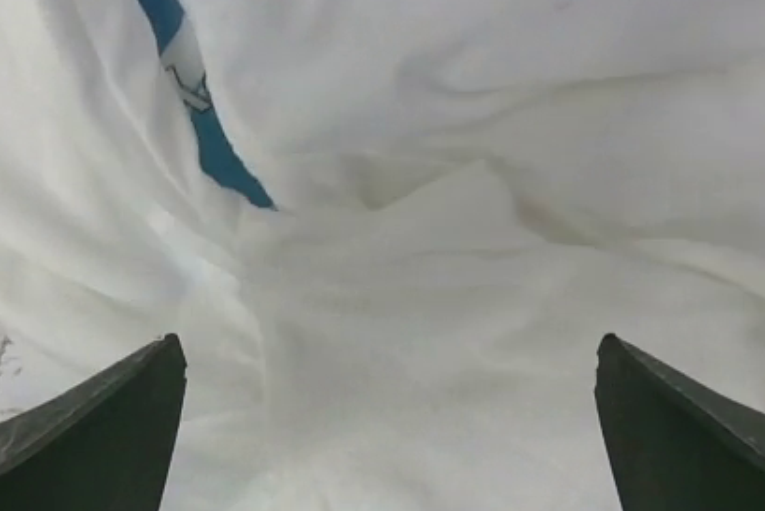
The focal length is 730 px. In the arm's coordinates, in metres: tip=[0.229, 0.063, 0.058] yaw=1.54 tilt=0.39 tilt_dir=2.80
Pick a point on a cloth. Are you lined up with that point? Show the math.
Cloth: pixel (563, 77)
Spot straight below the gripper: (365, 252)
Error right in the image ≈ 0.048 m
Error up in the image ≈ 0.045 m
Image right, in the arm's axes = (cos(yaw), sin(yaw)) = (cos(1.54), sin(1.54)) = (0.031, 1.000)
Image up, in the arm's axes = (-sin(yaw), cos(yaw)) = (-1.000, 0.031)
Move = error right × image right + error up × image up = 0.048 × (0.031, 1.000) + 0.045 × (-1.000, 0.031) = (-0.044, 0.049) m
Goal = tip + move = (0.229, 0.063) + (-0.044, 0.049) = (0.185, 0.112) m
Length of the move = √((-0.044)² + 0.049²) = 0.066 m
Lined up (within 0.02 m)? 0.066 ≥ 0.02, so no
